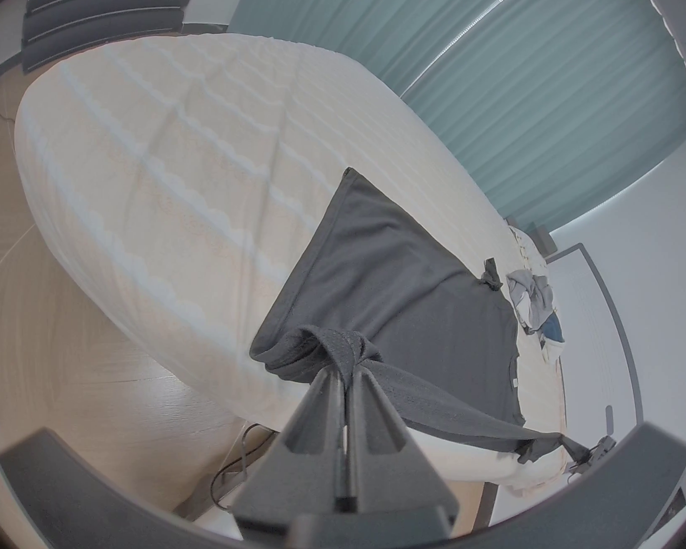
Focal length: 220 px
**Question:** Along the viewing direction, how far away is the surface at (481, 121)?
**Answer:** 1.134 meters

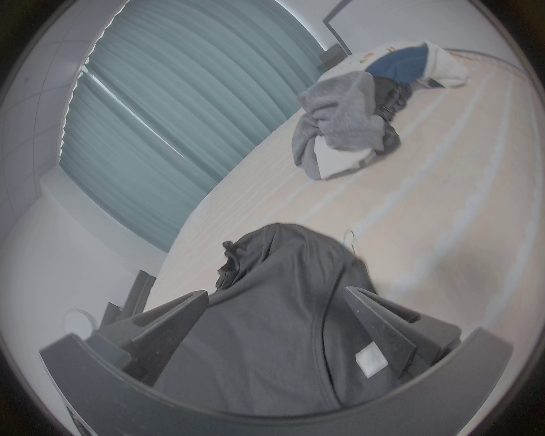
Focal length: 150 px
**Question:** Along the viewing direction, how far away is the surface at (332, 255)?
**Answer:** 0.150 meters

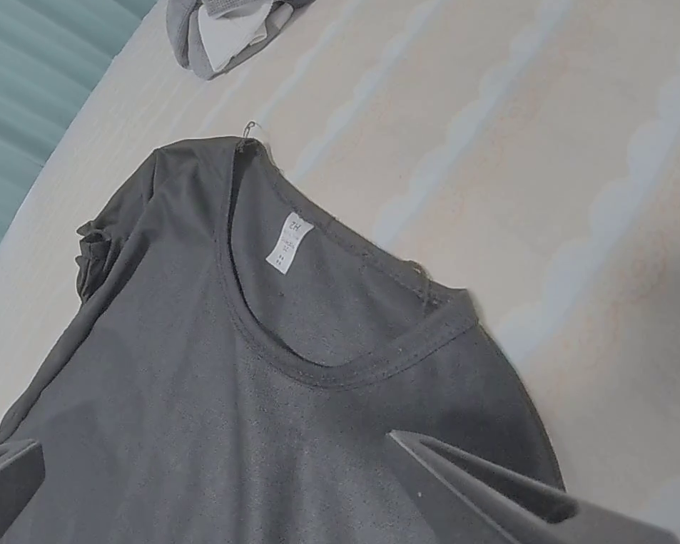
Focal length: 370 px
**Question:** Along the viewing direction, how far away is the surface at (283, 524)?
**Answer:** 0.142 meters

